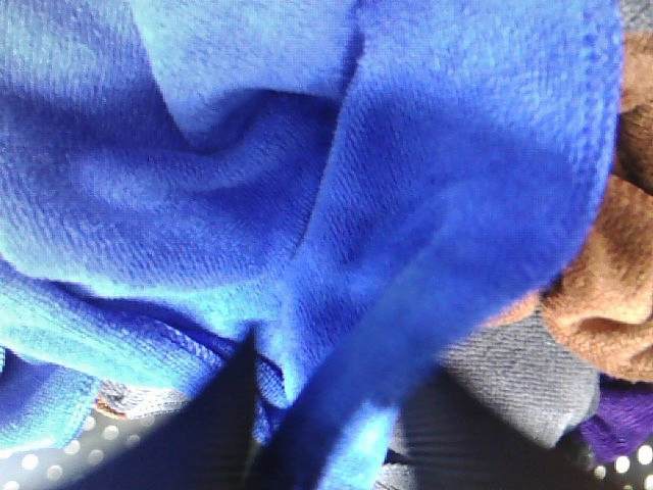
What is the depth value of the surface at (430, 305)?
10.2 centimetres
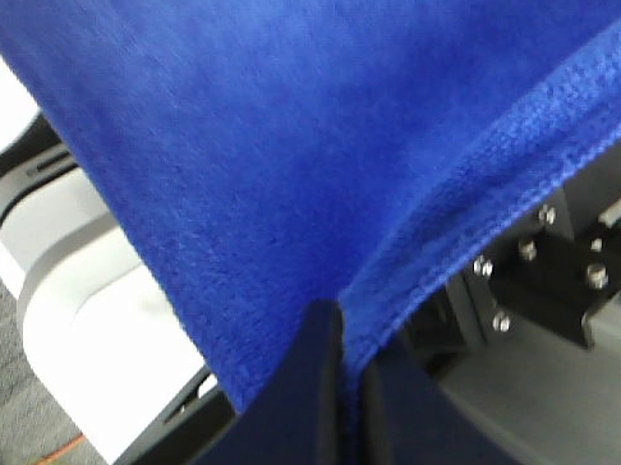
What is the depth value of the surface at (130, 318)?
47.2 centimetres
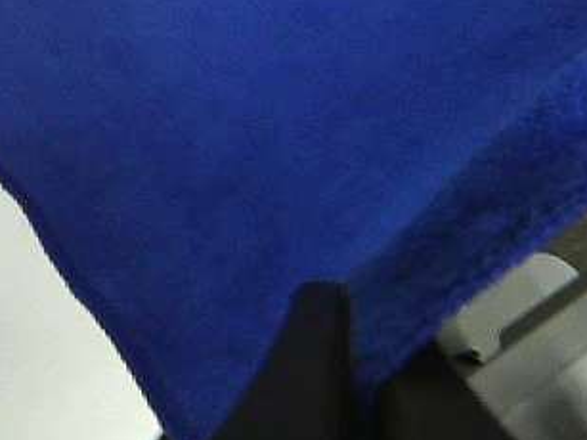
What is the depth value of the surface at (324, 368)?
9.6 centimetres
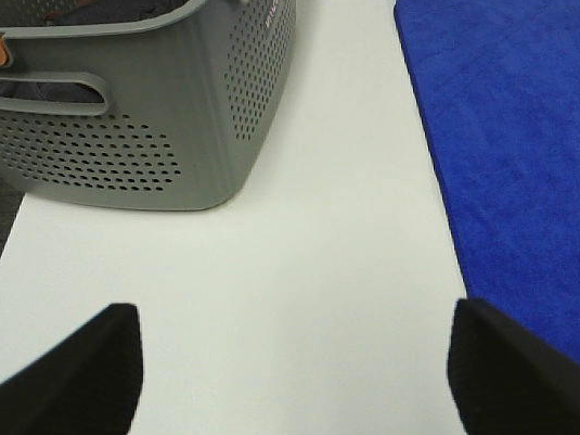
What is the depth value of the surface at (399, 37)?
61.6 centimetres
